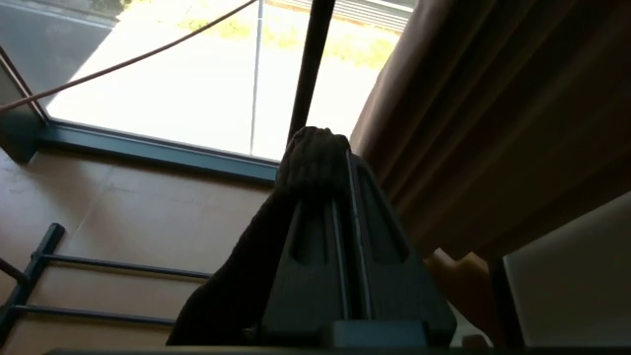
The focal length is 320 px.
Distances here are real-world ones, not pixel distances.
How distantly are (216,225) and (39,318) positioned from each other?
579 millimetres

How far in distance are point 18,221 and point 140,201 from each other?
37.7cm

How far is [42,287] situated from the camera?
38.53 inches

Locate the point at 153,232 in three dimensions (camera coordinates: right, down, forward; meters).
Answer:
(-0.581, 0.201, 1.151)

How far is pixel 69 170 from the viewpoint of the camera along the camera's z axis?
122.2 centimetres

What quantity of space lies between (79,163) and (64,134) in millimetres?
151

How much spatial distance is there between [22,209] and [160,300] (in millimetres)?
596

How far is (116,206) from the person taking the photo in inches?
46.35

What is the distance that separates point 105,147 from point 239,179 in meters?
0.554

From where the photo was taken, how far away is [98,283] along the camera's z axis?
1.016 meters

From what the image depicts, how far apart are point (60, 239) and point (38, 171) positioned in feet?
1.060

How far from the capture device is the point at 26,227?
3.489 ft

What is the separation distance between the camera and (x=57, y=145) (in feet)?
4.143

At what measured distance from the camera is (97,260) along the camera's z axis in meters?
1.050

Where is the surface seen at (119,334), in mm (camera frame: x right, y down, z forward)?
(-586, 479, 952)

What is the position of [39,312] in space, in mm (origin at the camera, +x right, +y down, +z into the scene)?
(-822, 407, 943)

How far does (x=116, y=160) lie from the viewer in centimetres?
129.2

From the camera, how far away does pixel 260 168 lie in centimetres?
142.6
